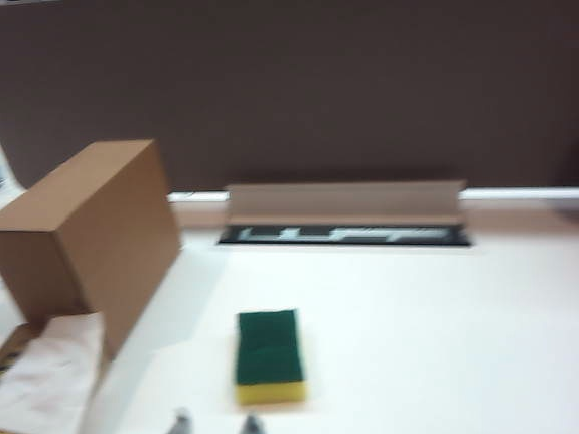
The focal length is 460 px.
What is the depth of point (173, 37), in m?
0.667
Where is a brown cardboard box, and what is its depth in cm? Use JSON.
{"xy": [88, 242], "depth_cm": 46.8}
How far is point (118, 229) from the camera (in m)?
0.522
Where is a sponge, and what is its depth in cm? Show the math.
Position in the image: (269, 365)
Edges: (237, 359), (298, 355)
Size in pixels = sqrt((298 - 237)**2 + (359 - 355)**2) = 61 px
Actual size ~ 6.2 cm
Distance from the camera = focal length * actual size / size in pixels = 460 * 6.2 / 61 = 46.8 cm
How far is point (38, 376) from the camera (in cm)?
42.6
